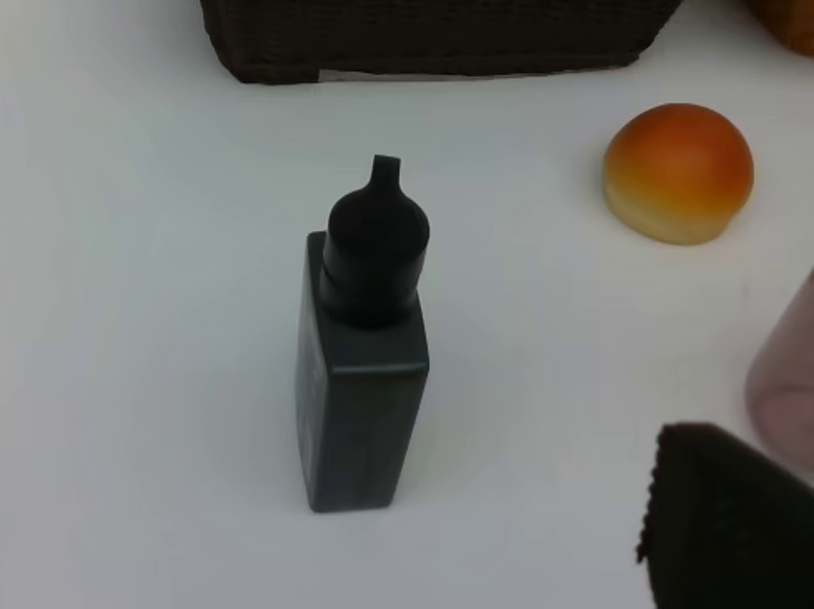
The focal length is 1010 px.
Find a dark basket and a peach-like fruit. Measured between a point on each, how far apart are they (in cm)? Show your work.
Dark basket: at (448, 10), depth ≈ 49.3 cm
Peach-like fruit: at (679, 170), depth ≈ 45.7 cm
Offset in the image plane ≈ 12.6 cm
Depth offset = 49.3 − 45.7 = 3.6 cm
Straight-line distance = √(offset in the image plane² + depth offset²) = √(12.6² + 3.6²) = 13.1 cm
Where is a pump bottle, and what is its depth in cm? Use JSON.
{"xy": [365, 361], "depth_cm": 29.3}
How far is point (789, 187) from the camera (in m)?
0.507
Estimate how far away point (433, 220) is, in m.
0.481
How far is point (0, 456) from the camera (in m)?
0.394
